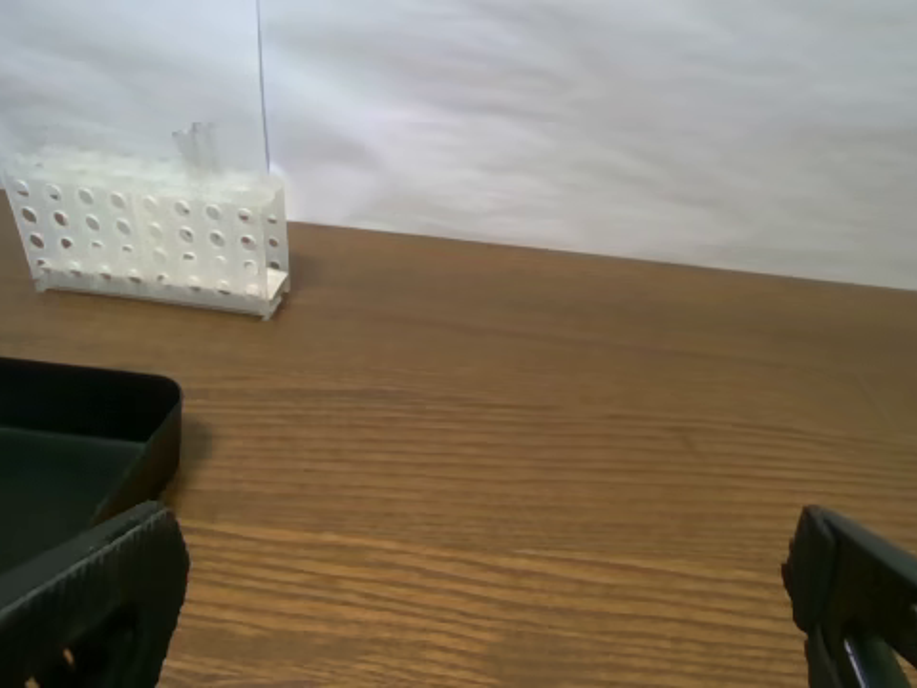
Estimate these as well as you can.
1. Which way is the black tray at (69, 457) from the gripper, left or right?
Left.
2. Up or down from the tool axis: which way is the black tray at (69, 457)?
Down.
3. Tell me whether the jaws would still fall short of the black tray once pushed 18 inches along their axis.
No.
